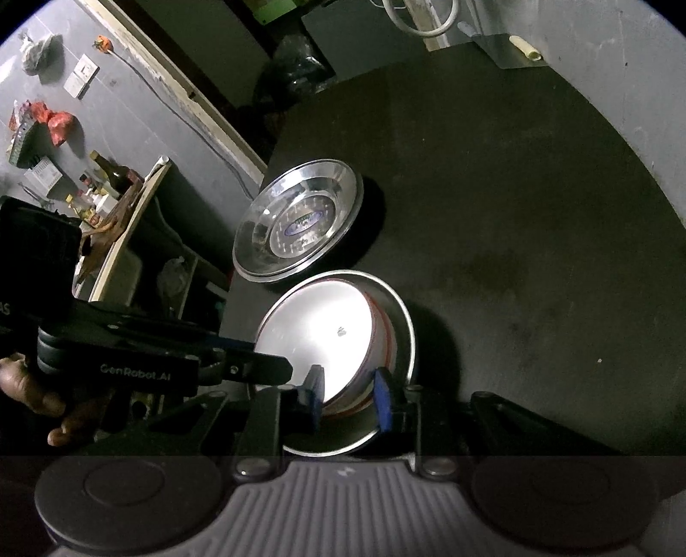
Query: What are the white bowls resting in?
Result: The white bowls are resting in a round, shiny metal dish.
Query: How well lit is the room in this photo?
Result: The room is rather dim, with dark shadows around the edges and under the table.
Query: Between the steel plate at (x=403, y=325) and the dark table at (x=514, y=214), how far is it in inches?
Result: Around 6.2 inches.
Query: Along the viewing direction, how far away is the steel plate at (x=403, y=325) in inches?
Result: Around 6.7 inches.
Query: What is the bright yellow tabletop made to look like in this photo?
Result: The tabletop is not yellow; it's dark, nearly black.
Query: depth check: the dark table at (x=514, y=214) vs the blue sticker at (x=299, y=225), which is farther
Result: The blue sticker.
